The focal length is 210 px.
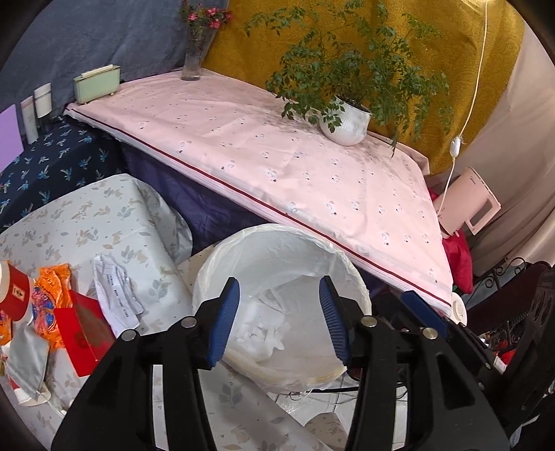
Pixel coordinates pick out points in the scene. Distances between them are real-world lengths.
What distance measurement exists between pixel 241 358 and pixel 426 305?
0.192 metres

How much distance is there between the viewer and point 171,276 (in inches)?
10.02

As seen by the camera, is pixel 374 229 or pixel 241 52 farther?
pixel 241 52

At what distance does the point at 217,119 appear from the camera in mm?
518

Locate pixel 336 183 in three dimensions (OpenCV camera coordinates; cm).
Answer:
(13.0, -9.4, 45.8)

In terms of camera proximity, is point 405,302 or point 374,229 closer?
point 405,302

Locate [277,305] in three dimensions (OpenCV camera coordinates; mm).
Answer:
(-2, 195, 496)

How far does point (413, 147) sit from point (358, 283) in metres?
0.731

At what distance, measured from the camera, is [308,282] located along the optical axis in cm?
40.6

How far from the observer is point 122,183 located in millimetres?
326

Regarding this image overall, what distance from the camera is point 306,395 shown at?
28.26 inches

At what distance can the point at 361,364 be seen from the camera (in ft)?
0.204

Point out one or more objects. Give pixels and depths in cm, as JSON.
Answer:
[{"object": "floral table", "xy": [104, 222], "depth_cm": 26.3}]

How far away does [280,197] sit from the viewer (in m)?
0.357

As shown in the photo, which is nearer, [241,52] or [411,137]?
[411,137]

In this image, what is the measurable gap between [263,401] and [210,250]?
1.430ft

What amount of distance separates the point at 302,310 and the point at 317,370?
22.4cm

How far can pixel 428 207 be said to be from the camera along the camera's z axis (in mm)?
551
